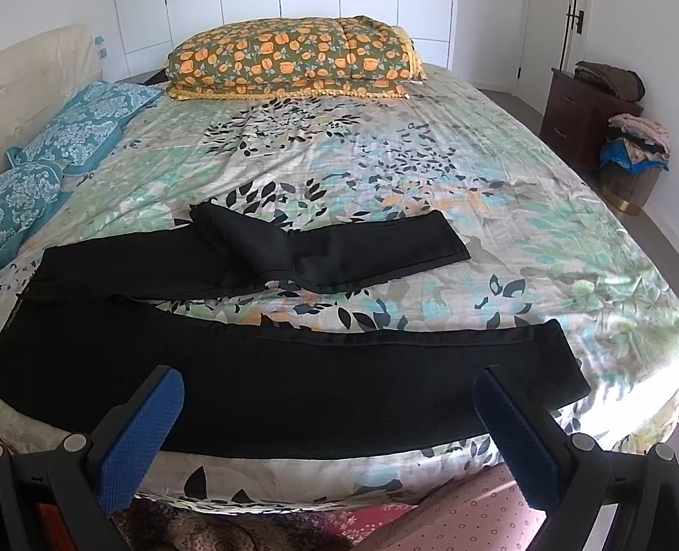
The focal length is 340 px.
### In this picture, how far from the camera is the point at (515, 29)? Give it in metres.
2.168 m

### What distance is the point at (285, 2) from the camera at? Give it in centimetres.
169.6 cm

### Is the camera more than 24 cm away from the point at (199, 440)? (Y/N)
Y

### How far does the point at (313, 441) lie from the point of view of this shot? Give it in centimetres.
33.1 cm

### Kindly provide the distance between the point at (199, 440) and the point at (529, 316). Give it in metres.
0.465 m

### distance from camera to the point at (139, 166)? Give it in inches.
31.8 in

